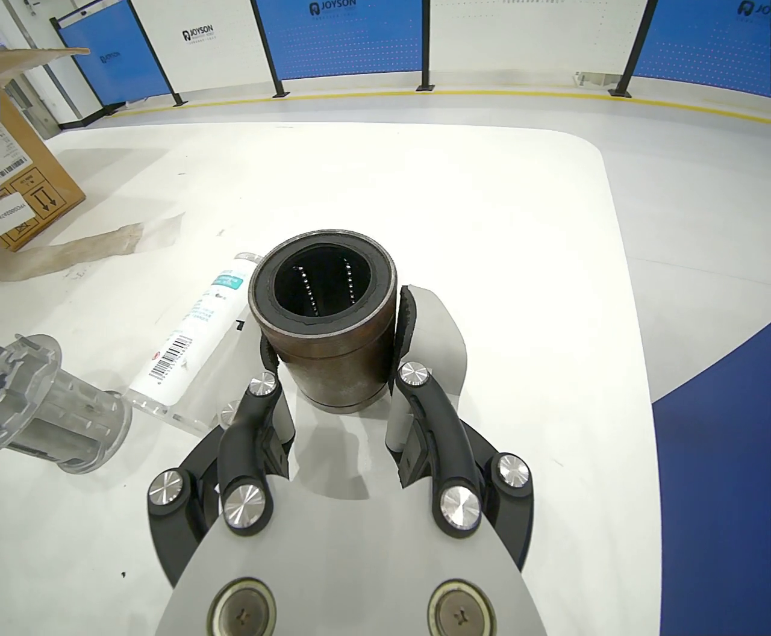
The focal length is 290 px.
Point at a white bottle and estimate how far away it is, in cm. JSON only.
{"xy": [175, 365], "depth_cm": 12.8}
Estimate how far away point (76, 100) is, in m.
3.37
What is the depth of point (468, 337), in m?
0.16
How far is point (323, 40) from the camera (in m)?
2.38
